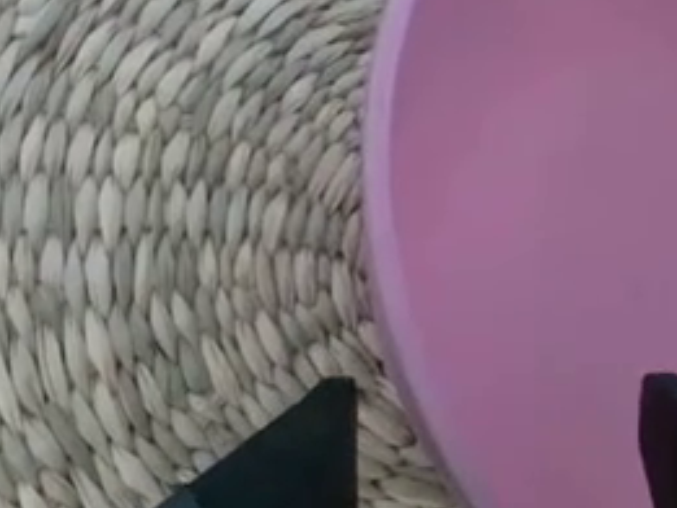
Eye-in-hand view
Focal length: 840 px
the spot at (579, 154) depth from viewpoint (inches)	6.5
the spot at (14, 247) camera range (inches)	6.6
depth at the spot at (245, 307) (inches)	6.7
